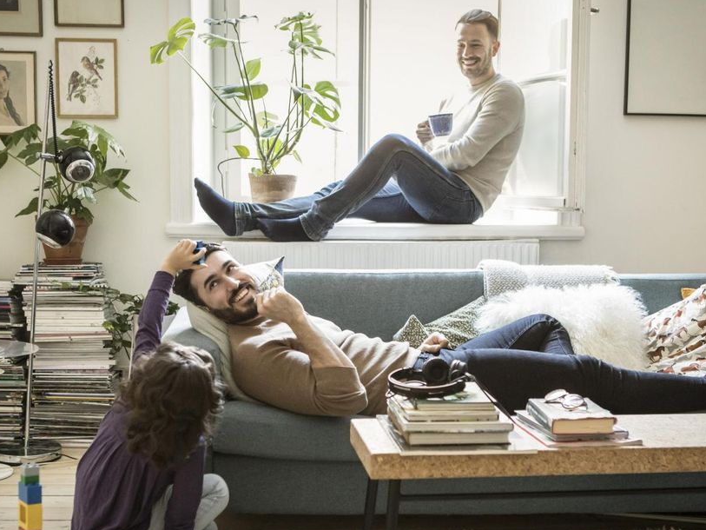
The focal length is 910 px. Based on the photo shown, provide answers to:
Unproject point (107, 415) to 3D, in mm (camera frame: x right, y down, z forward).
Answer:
(-571, 350, 2116)

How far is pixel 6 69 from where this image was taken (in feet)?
12.4

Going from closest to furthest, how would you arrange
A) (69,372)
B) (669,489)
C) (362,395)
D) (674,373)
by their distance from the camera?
1. (669,489)
2. (362,395)
3. (674,373)
4. (69,372)

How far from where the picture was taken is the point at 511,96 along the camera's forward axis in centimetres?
378

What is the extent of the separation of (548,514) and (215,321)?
123cm

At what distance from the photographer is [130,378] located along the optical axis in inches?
76.1

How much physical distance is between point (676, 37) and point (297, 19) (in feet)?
5.49

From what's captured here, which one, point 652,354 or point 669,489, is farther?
point 652,354

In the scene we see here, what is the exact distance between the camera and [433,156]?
3814mm

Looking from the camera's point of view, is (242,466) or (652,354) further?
(652,354)

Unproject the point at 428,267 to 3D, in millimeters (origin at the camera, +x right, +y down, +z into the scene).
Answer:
(321, 9, 3868)

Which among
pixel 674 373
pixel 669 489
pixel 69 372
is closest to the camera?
pixel 669 489

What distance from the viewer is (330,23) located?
14.0 ft

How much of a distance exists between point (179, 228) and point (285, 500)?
161 cm

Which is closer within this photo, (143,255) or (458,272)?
(458,272)

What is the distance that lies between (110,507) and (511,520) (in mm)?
1339

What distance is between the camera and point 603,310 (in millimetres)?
3035

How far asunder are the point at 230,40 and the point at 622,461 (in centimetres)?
253

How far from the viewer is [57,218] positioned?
122 inches

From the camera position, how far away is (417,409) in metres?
1.88

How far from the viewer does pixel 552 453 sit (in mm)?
1851

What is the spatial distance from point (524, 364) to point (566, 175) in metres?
1.50

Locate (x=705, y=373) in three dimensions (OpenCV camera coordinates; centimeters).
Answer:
(114, 35, 294)
